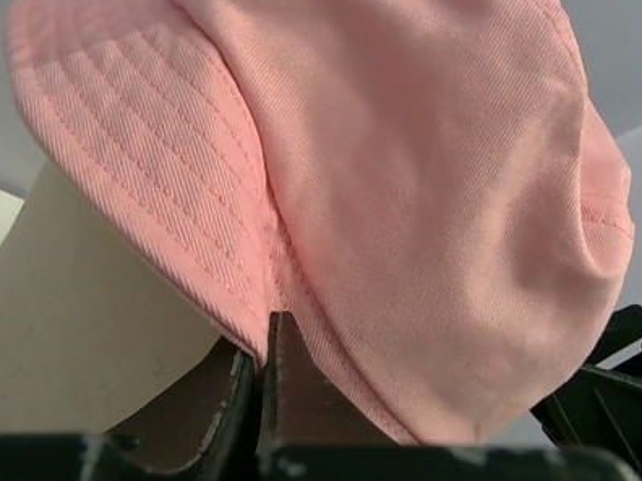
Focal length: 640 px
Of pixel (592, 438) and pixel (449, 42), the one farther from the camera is pixel (592, 438).
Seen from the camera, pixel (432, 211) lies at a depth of 17.3 cm.
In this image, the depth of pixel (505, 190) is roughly 17.7 cm.
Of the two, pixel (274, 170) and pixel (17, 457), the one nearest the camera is pixel (17, 457).
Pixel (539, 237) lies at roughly 18.5 cm from the camera.
